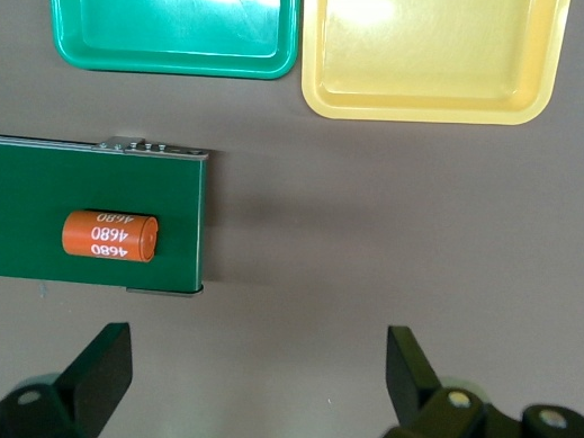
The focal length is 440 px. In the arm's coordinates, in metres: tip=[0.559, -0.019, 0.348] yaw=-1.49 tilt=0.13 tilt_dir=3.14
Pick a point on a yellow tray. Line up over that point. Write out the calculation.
Yellow tray: pixel (438, 5)
Spot straight below the gripper: (282, 156)
Gap right in the image ≈ 0.167 m
Gap up in the image ≈ 0.163 m
Image right, in the arm's axes = (cos(yaw), sin(yaw)) = (cos(-1.49), sin(-1.49)) = (0.081, -0.997)
Image up, in the arm's axes = (-sin(yaw), cos(yaw)) = (0.997, 0.081)
Move = gap right · image right + gap up · image up = 0.167 · (0.081, -0.997) + 0.163 · (0.997, 0.081) = (0.176, -0.153) m
Target = tip + move = (0.559, -0.019) + (0.176, -0.153) = (0.735, -0.172) m
Distance to move = √(0.176² + (-0.153)²) = 0.233 m
Lined up before moving (within 0.02 m)? 0.233 ≥ 0.02, so no
